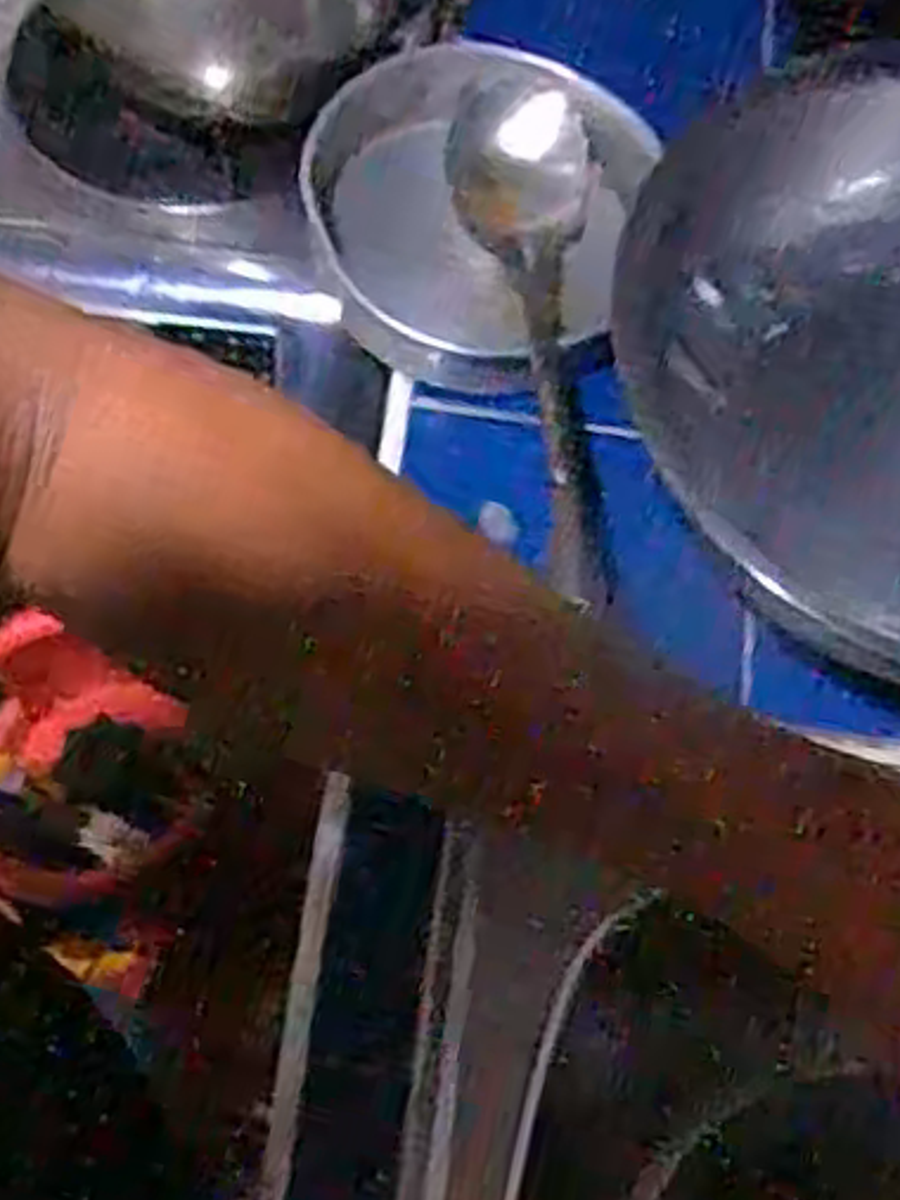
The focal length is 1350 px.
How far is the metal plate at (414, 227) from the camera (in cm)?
81.4
